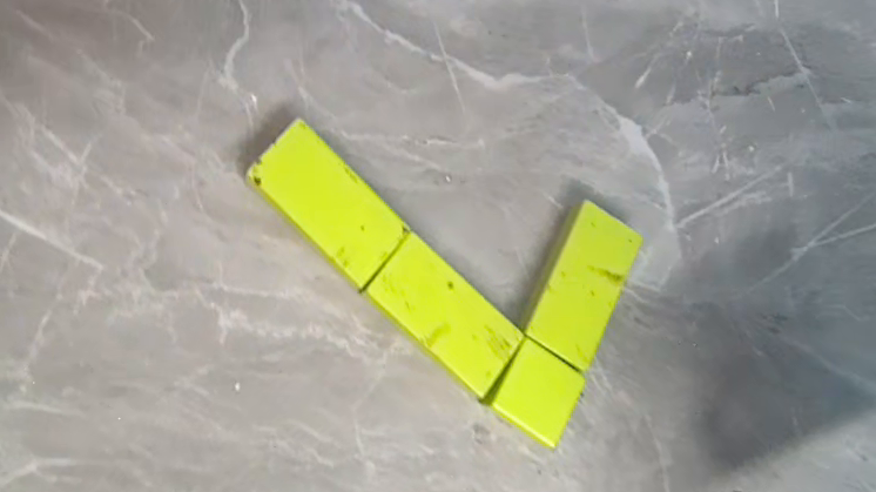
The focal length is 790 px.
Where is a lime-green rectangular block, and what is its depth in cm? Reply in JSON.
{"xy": [426, 298], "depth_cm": 30.3}
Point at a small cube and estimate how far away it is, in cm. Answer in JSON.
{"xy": [536, 396], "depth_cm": 30.8}
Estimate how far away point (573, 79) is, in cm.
35.1
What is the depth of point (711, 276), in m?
0.35
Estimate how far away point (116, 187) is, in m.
0.30
